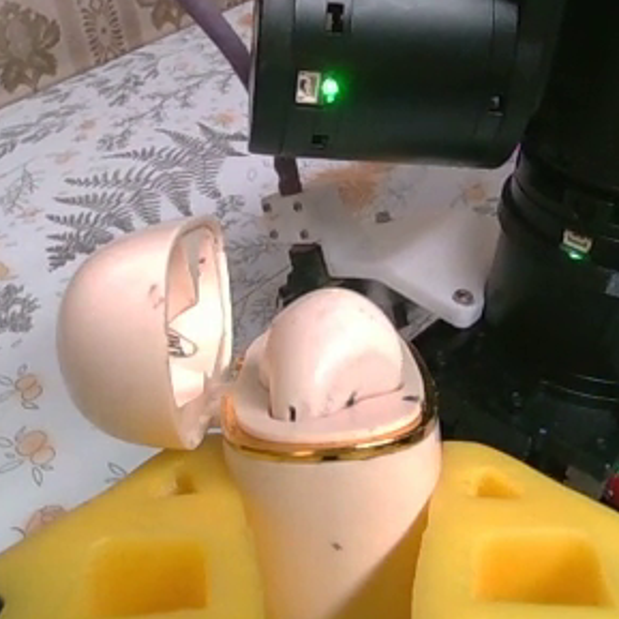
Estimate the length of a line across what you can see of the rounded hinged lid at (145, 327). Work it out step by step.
True size: about 2.1 cm
Edge pixels: (145, 230), (145, 444)
Size in pixels = 444 - 230 = 214 px
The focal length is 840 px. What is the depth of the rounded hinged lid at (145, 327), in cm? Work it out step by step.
Depth = focal length * true size / size in pixels = 840 * 2.1 / 214 = 8.2 cm
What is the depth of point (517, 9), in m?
0.168
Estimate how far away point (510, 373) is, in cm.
22.1
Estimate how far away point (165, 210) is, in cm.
48.5
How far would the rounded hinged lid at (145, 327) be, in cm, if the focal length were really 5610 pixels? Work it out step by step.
Depth = focal length * true size / size in pixels = 5610 * 2.1 / 214 = 55.1 cm
